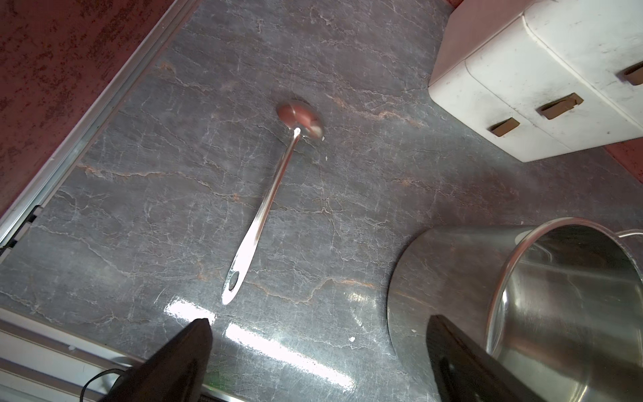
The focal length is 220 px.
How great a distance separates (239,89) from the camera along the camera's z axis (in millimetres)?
316

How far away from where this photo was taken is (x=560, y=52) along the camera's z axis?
0.27 meters

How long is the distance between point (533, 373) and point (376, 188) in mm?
358

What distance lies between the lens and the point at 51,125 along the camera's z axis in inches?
10.66

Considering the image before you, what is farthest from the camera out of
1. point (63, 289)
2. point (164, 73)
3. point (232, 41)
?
point (232, 41)

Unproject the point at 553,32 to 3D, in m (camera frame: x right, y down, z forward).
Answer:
(0.266, -0.177, 0.255)

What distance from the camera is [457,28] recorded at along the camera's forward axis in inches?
15.46

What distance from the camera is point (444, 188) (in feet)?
1.31

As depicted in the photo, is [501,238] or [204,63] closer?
[501,238]

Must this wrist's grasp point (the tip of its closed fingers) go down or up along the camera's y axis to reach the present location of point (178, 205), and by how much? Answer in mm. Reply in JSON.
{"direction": "up", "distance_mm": 44}

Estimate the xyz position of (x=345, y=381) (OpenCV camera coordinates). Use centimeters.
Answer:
(3.7, 24.2, 32.1)

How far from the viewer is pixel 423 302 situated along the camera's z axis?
10.88 inches

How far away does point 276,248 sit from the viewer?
1.022 ft

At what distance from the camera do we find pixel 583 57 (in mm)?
264

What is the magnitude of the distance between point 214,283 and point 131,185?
0.490ft

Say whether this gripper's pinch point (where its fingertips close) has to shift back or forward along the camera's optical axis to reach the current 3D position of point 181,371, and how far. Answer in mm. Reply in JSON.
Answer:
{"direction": "back", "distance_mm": 19}

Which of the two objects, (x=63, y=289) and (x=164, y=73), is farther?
(x=164, y=73)

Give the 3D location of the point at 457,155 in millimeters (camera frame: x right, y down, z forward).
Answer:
(254, -76, 415)

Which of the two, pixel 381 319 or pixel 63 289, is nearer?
pixel 63 289

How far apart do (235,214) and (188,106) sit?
0.15m

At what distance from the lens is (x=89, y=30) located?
0.842 ft

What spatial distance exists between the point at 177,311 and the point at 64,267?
125mm

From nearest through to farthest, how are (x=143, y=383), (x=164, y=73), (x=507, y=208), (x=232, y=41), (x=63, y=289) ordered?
(x=143, y=383) < (x=63, y=289) < (x=164, y=73) < (x=232, y=41) < (x=507, y=208)

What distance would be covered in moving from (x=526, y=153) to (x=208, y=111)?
56.4 centimetres

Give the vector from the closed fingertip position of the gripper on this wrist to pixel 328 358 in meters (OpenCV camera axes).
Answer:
(0.012, 0.159, 0.222)

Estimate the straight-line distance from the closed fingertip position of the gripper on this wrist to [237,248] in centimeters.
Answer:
22.9

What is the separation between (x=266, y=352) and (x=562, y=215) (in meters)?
0.64
